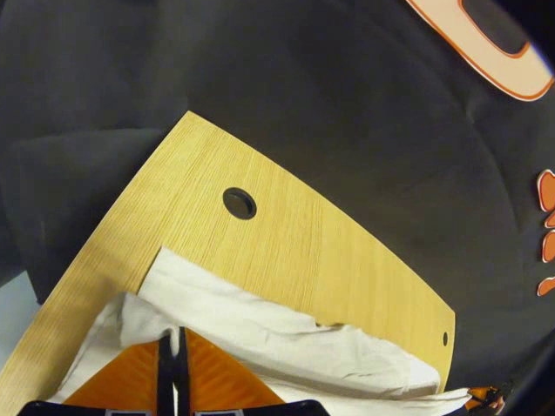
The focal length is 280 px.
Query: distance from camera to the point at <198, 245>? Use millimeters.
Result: roughly 326 mm
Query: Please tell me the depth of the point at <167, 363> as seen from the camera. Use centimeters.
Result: roughly 9.4 cm
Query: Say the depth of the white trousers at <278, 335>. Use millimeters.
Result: roughly 314 mm
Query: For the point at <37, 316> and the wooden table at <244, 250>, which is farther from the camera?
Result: the wooden table at <244, 250>
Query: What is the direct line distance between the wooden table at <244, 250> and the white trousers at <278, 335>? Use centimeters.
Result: roughly 13.7 cm
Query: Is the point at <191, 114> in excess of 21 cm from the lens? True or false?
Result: true
